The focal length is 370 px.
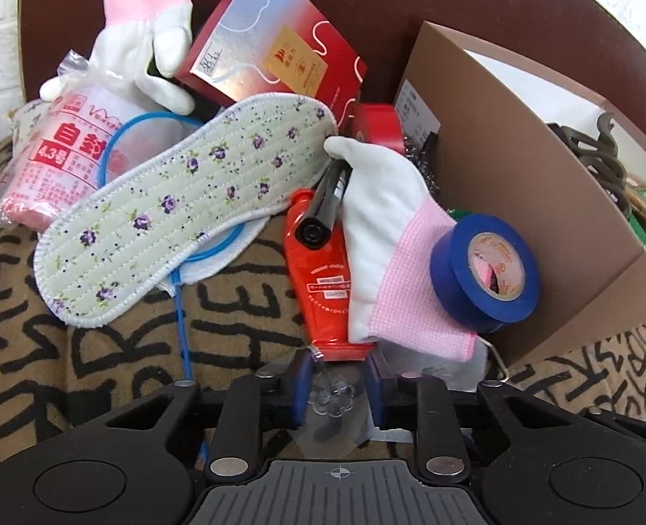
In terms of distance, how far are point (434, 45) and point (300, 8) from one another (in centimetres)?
11.1

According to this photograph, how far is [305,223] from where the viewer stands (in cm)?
16.2

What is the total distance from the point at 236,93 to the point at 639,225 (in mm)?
334

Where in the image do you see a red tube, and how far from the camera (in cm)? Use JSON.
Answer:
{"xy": [323, 282], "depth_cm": 19.2}

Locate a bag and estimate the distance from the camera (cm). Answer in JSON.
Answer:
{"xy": [52, 159], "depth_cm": 14.1}

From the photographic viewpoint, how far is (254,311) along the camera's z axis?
7.13 inches

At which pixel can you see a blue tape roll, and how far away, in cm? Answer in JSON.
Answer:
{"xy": [485, 277], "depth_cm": 15.5}

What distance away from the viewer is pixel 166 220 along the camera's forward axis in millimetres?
173

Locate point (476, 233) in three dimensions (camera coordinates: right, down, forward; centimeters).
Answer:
(7.2, -1.4, 16.3)

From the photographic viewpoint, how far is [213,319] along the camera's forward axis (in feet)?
0.567

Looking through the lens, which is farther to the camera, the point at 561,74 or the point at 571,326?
the point at 561,74

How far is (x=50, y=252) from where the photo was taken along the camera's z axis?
0.129m

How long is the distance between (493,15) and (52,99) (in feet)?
1.228

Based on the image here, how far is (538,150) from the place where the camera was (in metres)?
0.164

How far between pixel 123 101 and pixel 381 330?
0.198 m

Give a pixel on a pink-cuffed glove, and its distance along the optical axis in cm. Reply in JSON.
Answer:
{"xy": [401, 282], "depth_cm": 16.7}

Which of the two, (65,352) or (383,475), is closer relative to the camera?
(383,475)

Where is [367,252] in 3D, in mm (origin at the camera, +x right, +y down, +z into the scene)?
(22, -5, 177)

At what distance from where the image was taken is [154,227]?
6.61 inches

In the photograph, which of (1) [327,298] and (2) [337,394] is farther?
(1) [327,298]

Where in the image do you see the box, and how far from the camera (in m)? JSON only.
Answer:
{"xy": [576, 241], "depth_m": 0.144}

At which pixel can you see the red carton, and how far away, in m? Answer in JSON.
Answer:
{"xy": [273, 56], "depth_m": 0.203}

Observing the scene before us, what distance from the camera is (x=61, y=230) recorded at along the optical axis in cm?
13.2
